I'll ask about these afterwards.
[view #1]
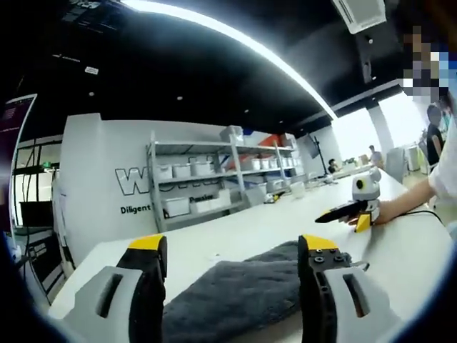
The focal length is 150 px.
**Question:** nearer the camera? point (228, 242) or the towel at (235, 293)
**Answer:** the towel at (235, 293)

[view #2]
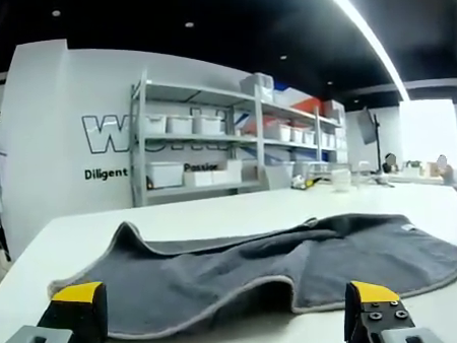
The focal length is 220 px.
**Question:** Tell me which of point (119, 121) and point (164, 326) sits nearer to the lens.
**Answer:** point (164, 326)

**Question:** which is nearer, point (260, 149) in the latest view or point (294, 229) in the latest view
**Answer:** point (294, 229) in the latest view

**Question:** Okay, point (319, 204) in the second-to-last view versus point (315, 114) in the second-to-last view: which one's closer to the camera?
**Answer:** point (319, 204) in the second-to-last view

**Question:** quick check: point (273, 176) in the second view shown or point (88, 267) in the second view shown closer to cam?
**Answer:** point (88, 267) in the second view shown

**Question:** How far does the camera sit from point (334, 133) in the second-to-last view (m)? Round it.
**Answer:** 5.0 metres

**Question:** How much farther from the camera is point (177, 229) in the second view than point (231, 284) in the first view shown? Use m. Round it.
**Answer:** 0.4 metres

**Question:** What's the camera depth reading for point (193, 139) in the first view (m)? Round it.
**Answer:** 3.1 metres

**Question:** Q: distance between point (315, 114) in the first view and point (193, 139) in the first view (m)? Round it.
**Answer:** 4.1 metres

